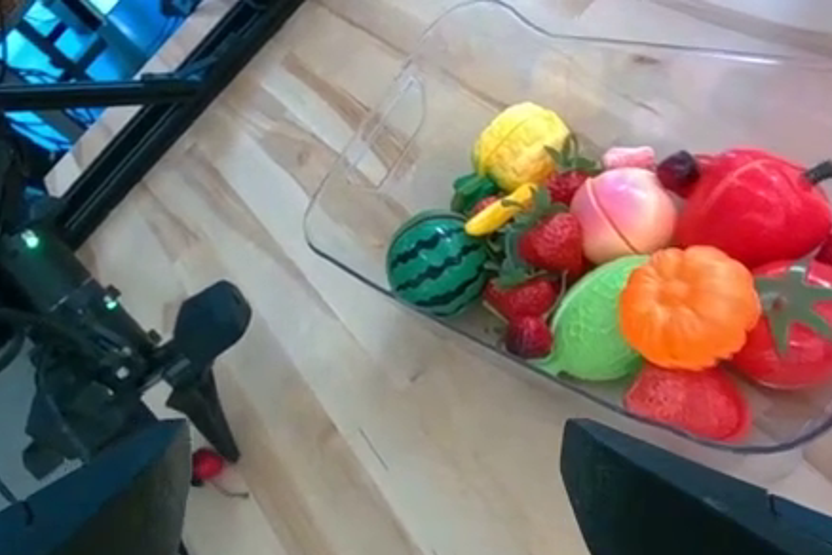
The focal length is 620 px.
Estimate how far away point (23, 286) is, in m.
0.358
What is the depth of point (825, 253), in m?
0.266
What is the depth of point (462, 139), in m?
0.449
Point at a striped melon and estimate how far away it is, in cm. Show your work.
Pixel: (437, 257)
Opposite edges: (436, 211), (436, 314)
Apparent span = 314 − 211 = 103 px
Actual span ≈ 5.9 cm
Distance = focal length × actual span / apparent span = 620 × 5.9 / 103 = 35.5 cm
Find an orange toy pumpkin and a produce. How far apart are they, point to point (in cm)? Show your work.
Orange toy pumpkin: at (690, 303), depth ≈ 24.5 cm
Produce: at (808, 343), depth ≈ 24.4 cm
Offset across the image ≈ 4.9 cm
Depth offset = 24.5 − 24.4 = 0.1 cm
Total distance = √(offset across the image² + depth offset²) = √(4.9² + 0.1²) = 4.9 cm
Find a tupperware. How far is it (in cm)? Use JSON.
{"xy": [673, 97], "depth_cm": 37.1}
